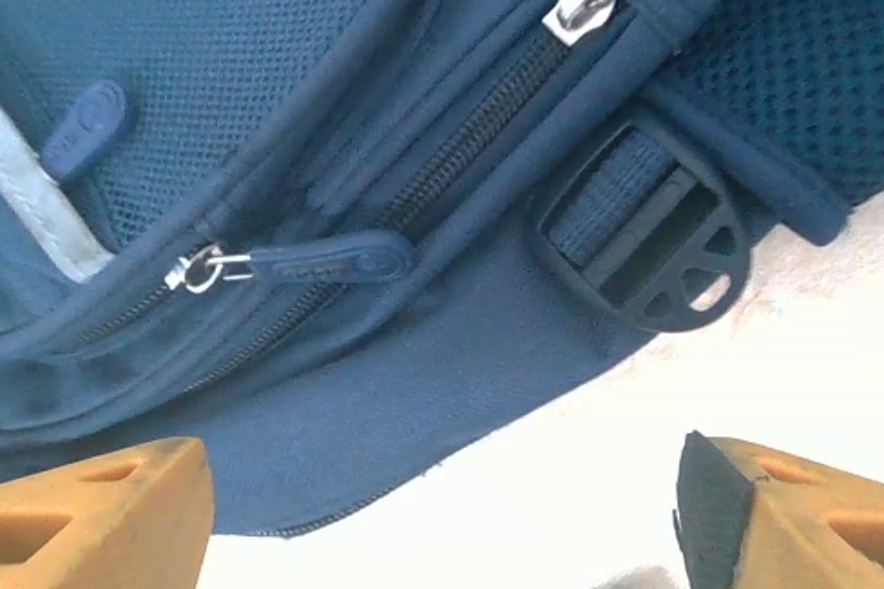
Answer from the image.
How far would the fingers have to move in a straight line to touch the bag @ [308, 140] in millimeters?

63 mm away.

